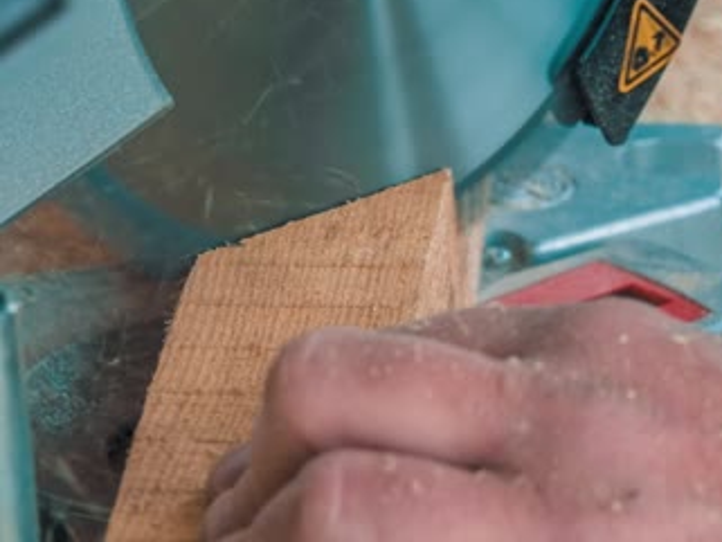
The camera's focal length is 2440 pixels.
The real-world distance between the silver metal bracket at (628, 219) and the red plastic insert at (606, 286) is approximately 3.6 cm.
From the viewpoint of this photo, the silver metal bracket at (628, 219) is 79.0 cm away.
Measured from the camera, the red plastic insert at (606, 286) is 76.2 cm away.
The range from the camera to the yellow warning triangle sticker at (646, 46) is 69.9 cm.
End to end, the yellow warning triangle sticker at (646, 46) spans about 2.4 cm.
